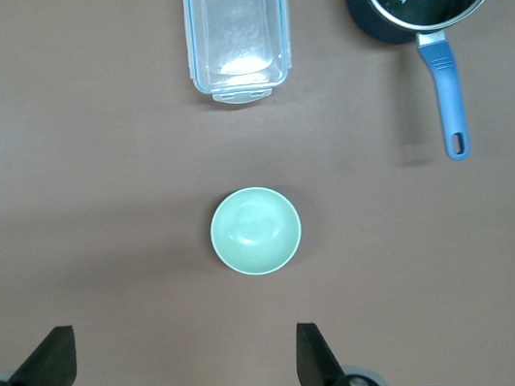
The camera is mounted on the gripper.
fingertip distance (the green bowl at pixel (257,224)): 0.449 m.
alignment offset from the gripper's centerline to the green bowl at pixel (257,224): 0.090 m to the right; 0.039 m down.
